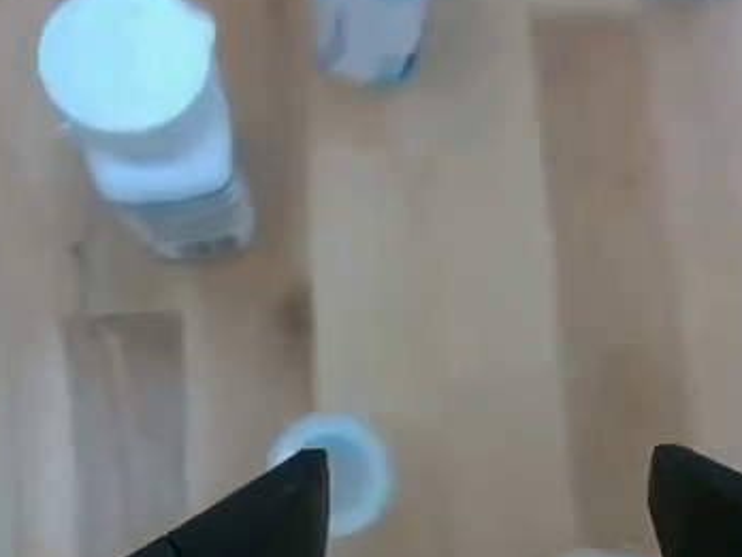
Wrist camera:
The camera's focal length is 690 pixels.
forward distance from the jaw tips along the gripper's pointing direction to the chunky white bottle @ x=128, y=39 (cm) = 7.3
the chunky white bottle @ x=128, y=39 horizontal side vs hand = left
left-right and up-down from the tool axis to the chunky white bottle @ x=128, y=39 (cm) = 7.8 to the left / 7.0 up
